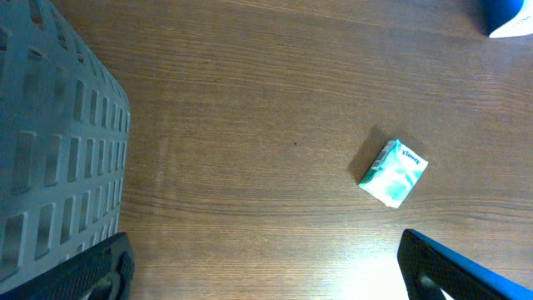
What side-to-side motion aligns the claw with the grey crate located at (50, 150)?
11.1 cm to the left
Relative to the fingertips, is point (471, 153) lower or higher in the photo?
Higher
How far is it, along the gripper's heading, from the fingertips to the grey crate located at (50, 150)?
Approx. 5.3 cm
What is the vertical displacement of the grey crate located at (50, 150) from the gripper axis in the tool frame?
1.2 cm up
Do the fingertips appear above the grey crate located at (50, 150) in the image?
No
